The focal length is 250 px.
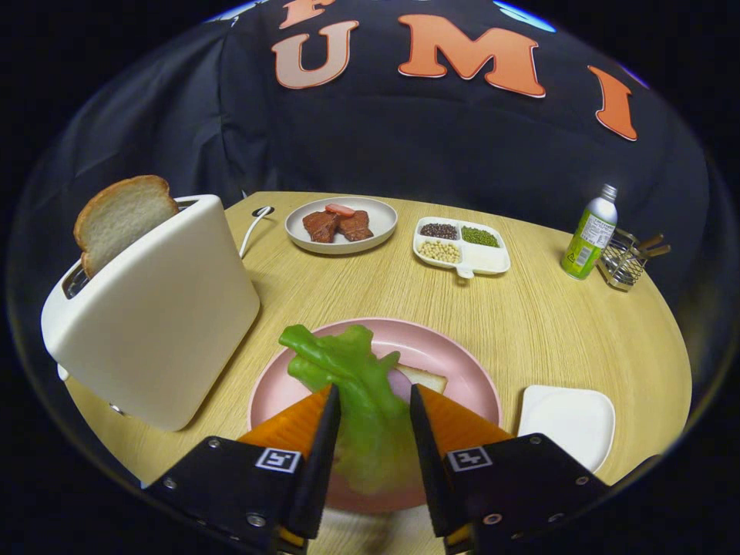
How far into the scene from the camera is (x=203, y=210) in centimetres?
16.7

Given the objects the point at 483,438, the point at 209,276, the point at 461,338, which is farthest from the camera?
the point at 461,338

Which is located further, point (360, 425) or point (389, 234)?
point (389, 234)

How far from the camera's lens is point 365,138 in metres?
0.608

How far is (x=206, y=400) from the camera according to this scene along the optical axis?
178 millimetres

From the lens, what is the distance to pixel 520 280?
0.332 metres

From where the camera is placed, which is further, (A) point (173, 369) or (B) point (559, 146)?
(B) point (559, 146)

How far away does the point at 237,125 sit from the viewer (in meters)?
0.654

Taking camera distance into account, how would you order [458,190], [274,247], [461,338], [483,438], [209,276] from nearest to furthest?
1. [483,438]
2. [209,276]
3. [461,338]
4. [274,247]
5. [458,190]

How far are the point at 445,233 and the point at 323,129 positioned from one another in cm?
54.4

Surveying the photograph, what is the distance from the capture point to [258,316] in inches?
10.89

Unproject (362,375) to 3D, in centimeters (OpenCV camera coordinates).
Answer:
(-0.5, 6.9, 14.5)

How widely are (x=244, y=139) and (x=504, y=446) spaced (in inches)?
41.25

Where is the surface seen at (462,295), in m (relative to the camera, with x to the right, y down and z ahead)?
(0.117, 0.026, 0.305)

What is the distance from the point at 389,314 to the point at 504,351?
0.136 meters

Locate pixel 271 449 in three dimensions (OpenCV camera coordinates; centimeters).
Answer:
(-3.5, 6.9, 6.4)

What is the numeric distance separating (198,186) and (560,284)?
1054 millimetres

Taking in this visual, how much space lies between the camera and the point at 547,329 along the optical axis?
251 mm

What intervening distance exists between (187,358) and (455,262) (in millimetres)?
346

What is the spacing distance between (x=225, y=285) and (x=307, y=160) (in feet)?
2.237

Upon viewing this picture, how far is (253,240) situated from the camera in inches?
16.65

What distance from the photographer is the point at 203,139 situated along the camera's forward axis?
1.975 feet

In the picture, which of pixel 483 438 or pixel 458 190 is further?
pixel 458 190
